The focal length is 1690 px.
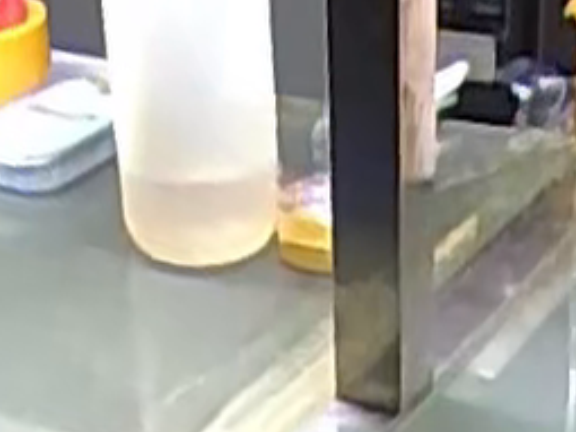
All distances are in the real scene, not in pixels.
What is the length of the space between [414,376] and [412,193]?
0.586 feet

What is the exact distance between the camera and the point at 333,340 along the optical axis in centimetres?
71.7

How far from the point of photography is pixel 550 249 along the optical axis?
0.796m

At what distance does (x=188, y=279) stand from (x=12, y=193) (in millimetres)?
172

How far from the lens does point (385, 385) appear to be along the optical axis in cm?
67.9

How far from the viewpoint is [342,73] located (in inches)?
28.63

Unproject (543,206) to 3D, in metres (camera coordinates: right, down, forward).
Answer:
(0.123, -0.004, 0.824)

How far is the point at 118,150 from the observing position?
2.766 ft

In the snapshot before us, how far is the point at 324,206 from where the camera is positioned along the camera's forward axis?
77.5 centimetres

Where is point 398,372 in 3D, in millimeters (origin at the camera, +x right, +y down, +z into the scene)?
(44, 62, 674)

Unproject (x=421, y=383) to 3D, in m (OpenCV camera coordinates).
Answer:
(0.052, 0.065, 0.661)

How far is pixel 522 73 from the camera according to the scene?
83.7 centimetres

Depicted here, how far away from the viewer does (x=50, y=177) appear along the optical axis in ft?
2.957

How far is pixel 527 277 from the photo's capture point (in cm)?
76.8
